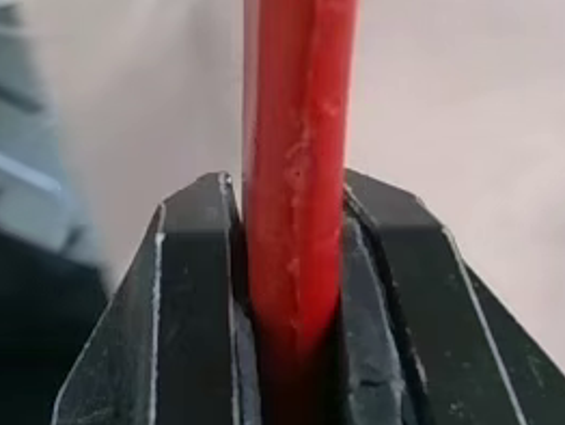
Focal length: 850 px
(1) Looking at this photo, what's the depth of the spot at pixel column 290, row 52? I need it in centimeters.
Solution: 6.0
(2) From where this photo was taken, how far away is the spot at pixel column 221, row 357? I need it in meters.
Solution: 0.065
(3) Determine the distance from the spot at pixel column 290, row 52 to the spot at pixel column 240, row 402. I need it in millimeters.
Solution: 25
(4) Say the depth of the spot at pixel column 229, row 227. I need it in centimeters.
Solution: 7.6
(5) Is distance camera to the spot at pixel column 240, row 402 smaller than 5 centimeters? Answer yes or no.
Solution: No.
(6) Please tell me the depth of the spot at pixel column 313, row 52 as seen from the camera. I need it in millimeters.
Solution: 60
